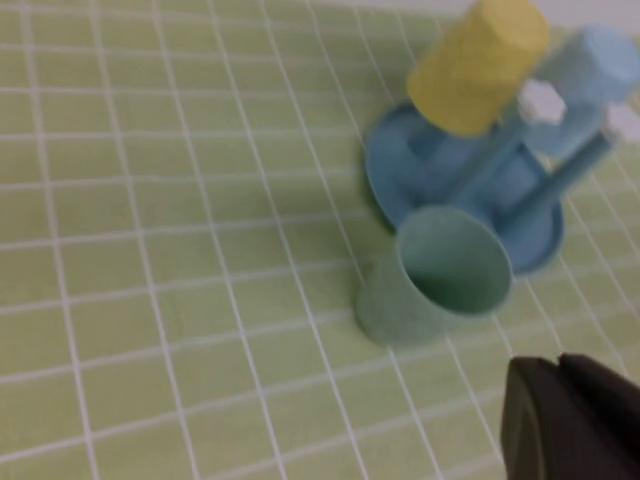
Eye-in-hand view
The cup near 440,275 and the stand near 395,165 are 13cm apart.
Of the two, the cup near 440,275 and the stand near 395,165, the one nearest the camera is the cup.
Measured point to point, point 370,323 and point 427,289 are 5cm apart.
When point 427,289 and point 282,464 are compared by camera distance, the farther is point 427,289.
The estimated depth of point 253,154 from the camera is 47cm.
